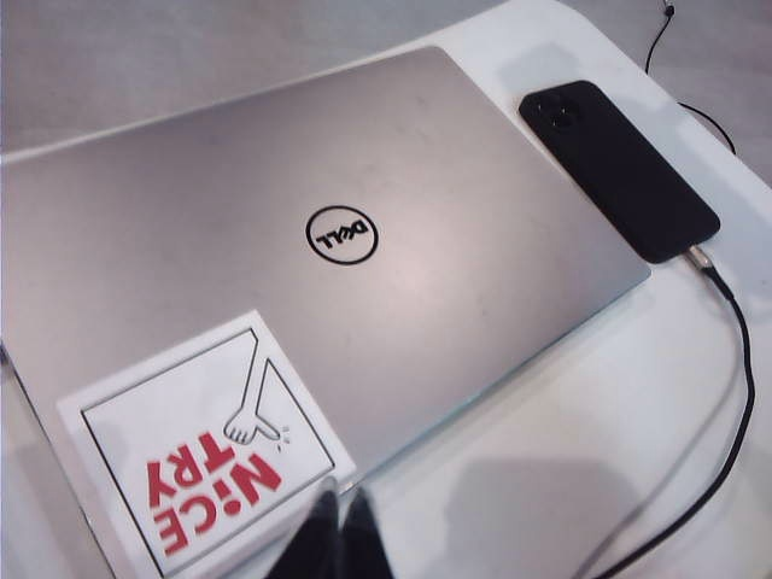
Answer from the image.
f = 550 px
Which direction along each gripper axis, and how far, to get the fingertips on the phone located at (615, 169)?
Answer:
166 mm right, 37 mm down and 330 mm forward
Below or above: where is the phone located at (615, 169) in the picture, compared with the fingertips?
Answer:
Above
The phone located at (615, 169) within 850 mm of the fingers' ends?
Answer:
Yes
